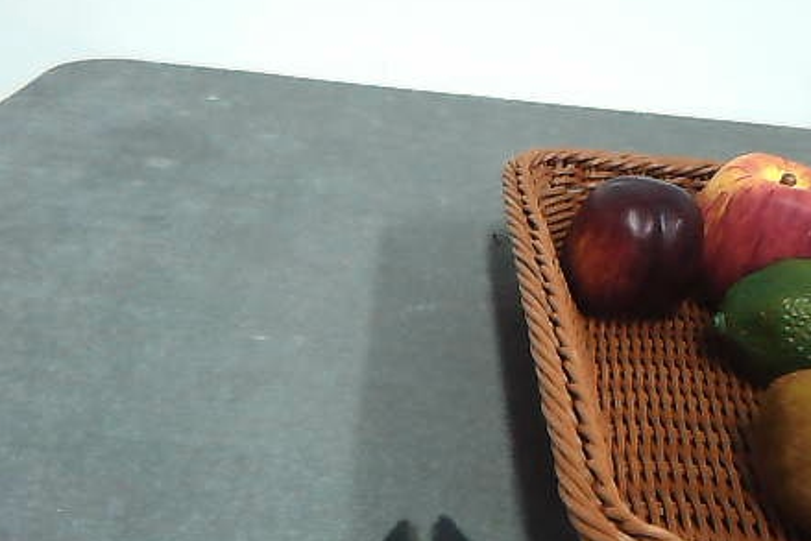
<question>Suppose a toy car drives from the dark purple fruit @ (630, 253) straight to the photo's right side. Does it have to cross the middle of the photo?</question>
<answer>No.</answer>
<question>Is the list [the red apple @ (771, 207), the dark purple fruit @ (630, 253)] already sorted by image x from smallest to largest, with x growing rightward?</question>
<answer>No.</answer>
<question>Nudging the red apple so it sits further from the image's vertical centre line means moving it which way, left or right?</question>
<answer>Right.</answer>
